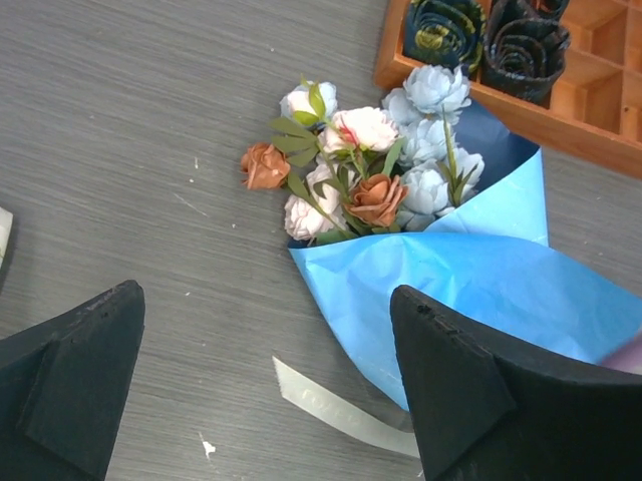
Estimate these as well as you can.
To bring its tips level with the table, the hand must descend 23.6 cm.
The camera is 38.4 cm above the table.
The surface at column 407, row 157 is 5.0 cm above the table.
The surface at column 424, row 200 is 6.4 cm above the table.
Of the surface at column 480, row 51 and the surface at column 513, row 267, the surface at column 513, row 267 is higher.
